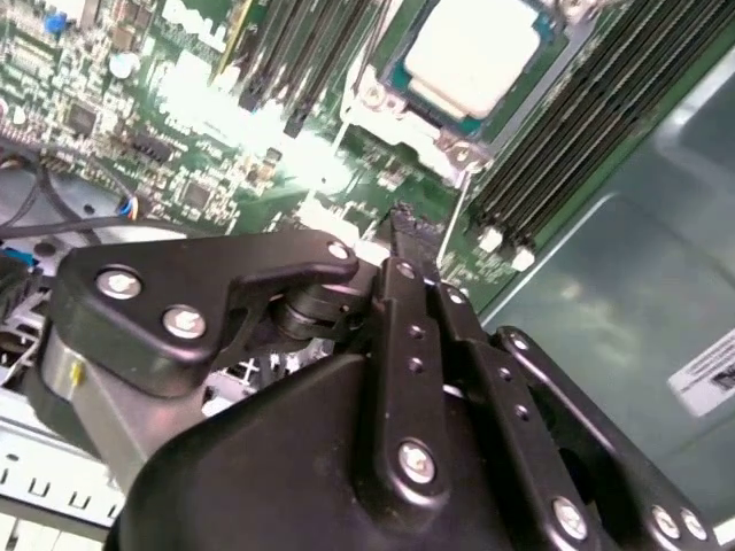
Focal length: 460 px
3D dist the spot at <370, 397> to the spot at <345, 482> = 0.016 m
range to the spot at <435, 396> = 0.077 m
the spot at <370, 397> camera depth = 0.075 m
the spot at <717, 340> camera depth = 0.139 m
